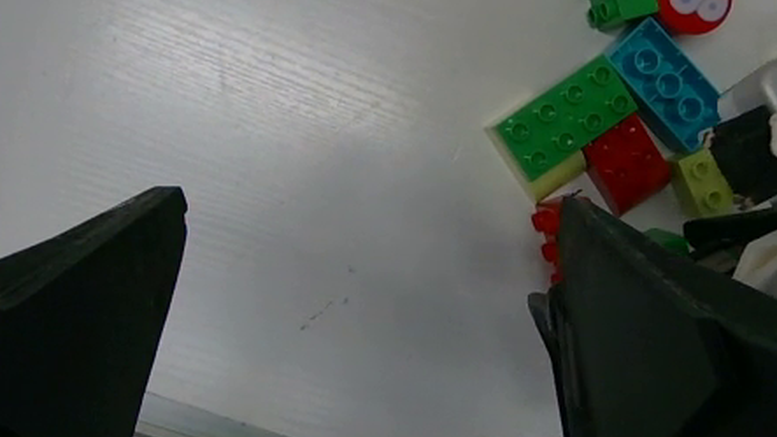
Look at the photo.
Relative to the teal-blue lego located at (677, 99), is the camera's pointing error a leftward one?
yes
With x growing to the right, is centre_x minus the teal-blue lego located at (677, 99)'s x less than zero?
yes
